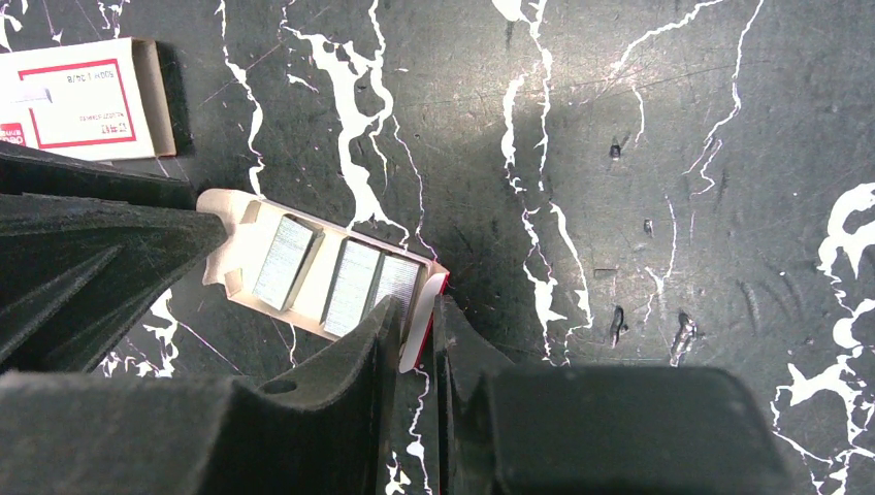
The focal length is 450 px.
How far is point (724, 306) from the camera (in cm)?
14.1
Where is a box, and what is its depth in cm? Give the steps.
Location: (351, 268)
Endpoints: (290, 322), (330, 223)
Apparent span = sqrt((330 - 290)**2 + (322 - 223)**2) = 107 px
Real span ~ 4.0 cm
Distance from the camera = focal length * real span / apparent span = 450 * 4.0 / 107 = 16.8 cm
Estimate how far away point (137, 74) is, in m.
0.147
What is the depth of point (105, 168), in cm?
13.9
